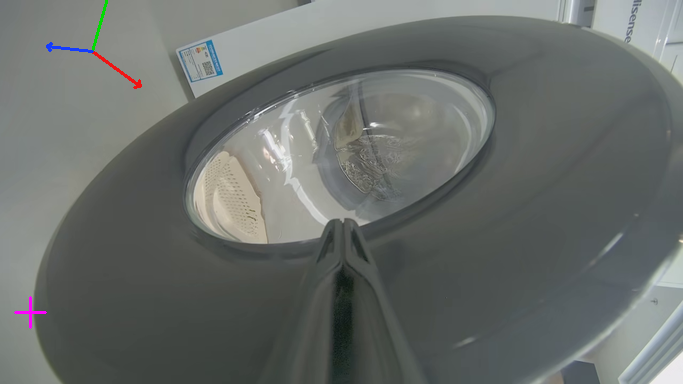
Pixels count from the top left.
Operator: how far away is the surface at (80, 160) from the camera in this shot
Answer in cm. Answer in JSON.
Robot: {"answer_cm": 39.4}
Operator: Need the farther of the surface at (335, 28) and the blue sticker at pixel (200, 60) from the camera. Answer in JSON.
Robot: {"answer": "blue sticker at pixel (200, 60)"}
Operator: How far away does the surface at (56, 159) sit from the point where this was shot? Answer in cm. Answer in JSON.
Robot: {"answer_cm": 36.8}
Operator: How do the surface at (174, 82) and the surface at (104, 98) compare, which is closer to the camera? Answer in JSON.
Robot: {"answer": "surface at (104, 98)"}
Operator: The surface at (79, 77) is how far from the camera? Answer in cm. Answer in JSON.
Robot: {"answer_cm": 39.0}
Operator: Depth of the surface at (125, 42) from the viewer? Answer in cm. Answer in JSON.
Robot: {"answer_cm": 44.4}
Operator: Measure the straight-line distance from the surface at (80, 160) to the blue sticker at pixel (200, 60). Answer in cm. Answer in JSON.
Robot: {"answer_cm": 31.0}
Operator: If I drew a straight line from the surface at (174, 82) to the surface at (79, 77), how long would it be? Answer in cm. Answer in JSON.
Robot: {"answer_cm": 15.5}
